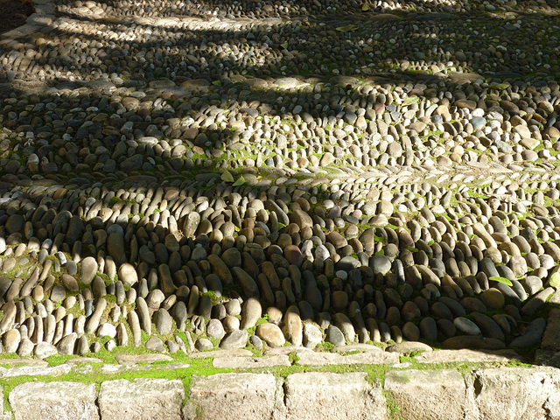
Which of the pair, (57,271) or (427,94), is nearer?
(57,271)

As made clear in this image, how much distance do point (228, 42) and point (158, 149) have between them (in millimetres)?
1870

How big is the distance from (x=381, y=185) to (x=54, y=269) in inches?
75.0

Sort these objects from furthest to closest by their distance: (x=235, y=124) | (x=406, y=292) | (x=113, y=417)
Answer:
1. (x=235, y=124)
2. (x=406, y=292)
3. (x=113, y=417)

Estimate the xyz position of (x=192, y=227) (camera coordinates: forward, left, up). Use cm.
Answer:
(291, 47, -10)

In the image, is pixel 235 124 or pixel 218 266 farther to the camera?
pixel 235 124

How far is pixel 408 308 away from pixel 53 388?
61.4 inches

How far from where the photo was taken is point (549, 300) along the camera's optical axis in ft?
8.34

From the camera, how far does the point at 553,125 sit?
386cm

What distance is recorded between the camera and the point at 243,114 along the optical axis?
12.8 ft

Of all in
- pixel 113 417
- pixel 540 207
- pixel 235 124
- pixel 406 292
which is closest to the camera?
pixel 113 417

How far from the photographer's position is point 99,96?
4121mm

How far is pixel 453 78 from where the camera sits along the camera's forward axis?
14.4 ft

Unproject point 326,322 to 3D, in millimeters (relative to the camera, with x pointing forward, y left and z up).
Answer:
(2475, -217, -521)

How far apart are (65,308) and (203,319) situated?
64 centimetres

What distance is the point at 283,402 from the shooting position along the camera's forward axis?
207cm

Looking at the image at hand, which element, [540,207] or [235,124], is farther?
[235,124]

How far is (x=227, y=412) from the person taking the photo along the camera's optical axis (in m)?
2.07

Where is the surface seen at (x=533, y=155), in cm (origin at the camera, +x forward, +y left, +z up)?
(364, -173, 37)

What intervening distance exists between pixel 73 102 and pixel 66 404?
8.67 ft

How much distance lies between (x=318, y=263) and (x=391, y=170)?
3.50 feet

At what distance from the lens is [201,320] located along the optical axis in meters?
2.45

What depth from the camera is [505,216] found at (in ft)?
9.96
